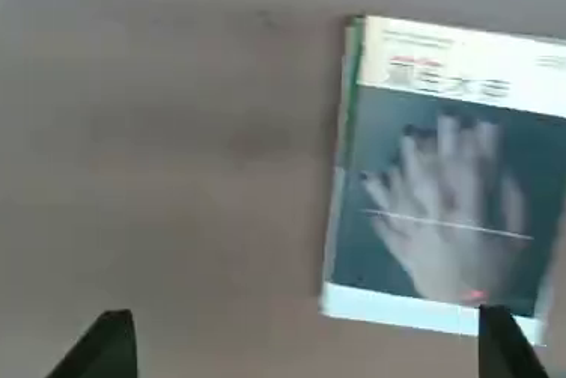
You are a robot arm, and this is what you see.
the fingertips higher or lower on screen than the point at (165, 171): Lower.
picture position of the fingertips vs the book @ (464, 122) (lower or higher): Lower.
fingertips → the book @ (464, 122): 11 in.
